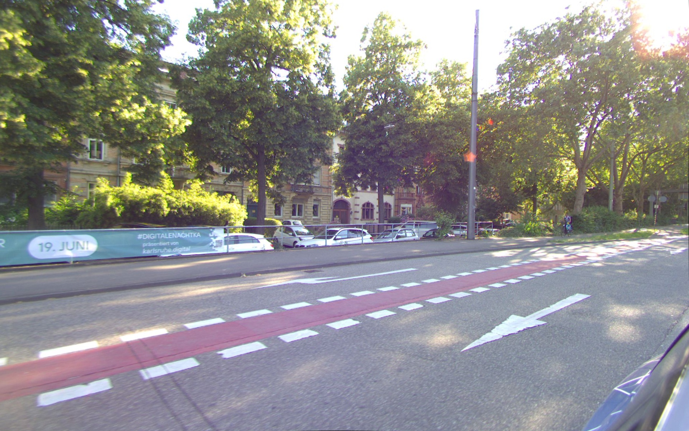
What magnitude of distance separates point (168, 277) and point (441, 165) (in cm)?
2354

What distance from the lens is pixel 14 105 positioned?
10.6 metres

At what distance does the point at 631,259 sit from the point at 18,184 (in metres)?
22.8

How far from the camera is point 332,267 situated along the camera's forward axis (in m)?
9.85

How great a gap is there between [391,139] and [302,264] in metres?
17.5

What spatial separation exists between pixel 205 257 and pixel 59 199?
870 inches

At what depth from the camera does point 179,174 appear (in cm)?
3033

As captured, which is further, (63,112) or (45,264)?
(63,112)

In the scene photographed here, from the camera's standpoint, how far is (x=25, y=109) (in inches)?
431

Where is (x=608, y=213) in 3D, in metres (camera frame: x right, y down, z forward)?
(23.76, 0.15, 31.57)

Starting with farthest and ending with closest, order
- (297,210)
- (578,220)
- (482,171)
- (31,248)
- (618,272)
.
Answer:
(297,210) → (482,171) → (578,220) → (618,272) → (31,248)

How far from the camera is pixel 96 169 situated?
2679 cm

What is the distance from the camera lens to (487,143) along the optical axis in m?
31.8

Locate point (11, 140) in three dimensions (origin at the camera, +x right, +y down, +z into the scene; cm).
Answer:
(-946, -195, 1025)

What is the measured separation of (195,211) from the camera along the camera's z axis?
24.9m

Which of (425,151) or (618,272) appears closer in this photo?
(618,272)

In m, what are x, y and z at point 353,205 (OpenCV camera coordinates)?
(1.71, -0.68, 44.96)

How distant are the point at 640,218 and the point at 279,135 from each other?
138ft

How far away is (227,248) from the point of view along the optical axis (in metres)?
11.3

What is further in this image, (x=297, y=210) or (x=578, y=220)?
(x=297, y=210)

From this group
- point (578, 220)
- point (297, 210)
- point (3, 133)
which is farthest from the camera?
point (297, 210)

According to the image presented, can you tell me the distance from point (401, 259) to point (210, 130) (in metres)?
11.3

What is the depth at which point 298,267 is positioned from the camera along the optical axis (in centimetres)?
963
